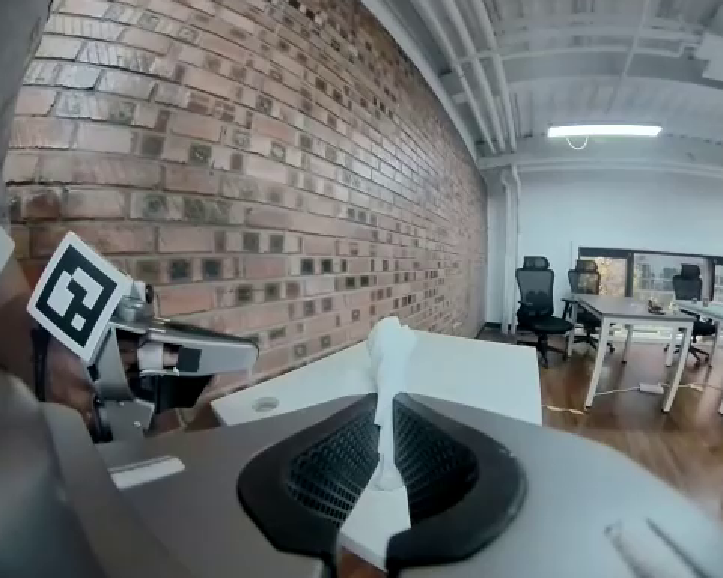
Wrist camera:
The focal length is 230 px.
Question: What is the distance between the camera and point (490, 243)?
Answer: 3247 mm

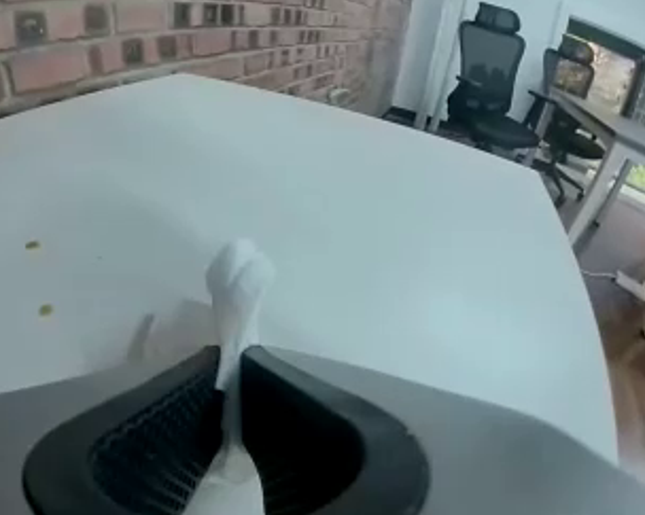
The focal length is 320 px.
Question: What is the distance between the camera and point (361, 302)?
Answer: 173 mm

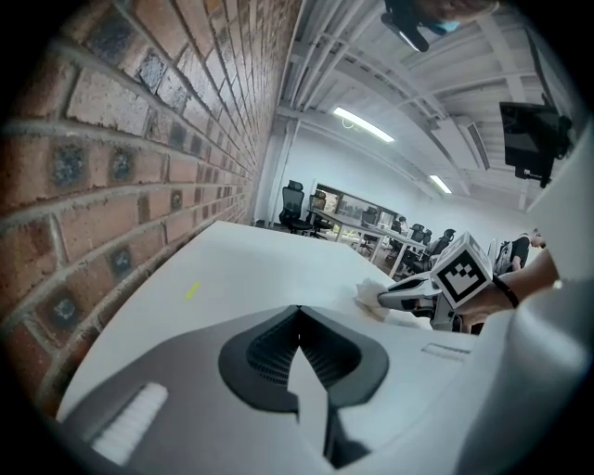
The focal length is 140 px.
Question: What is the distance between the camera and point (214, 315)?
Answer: 154 mm

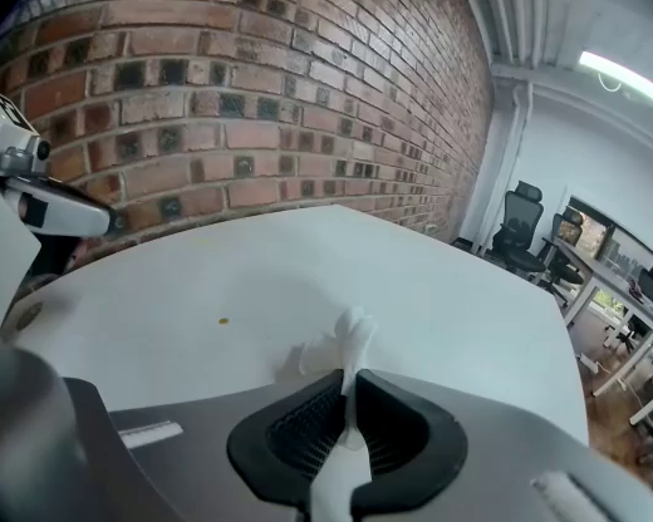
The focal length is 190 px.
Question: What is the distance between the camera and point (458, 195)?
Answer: 1734 mm

